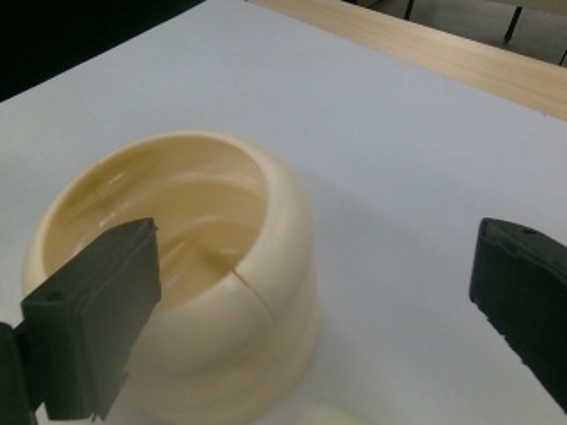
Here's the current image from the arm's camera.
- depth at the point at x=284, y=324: 13 centimeters
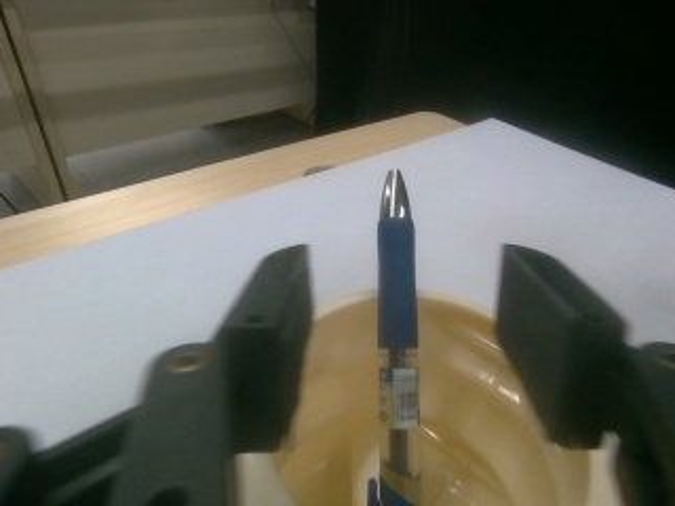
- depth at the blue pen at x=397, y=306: 13 centimeters
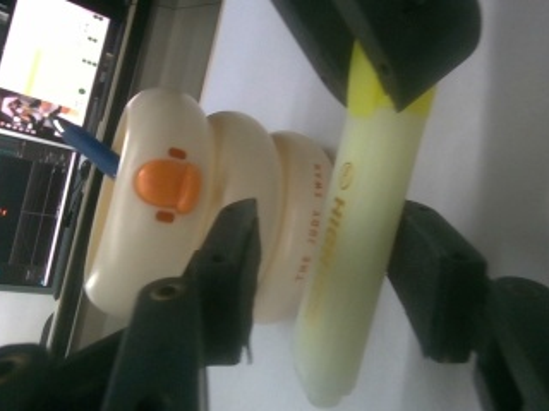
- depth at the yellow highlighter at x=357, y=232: 10 centimeters
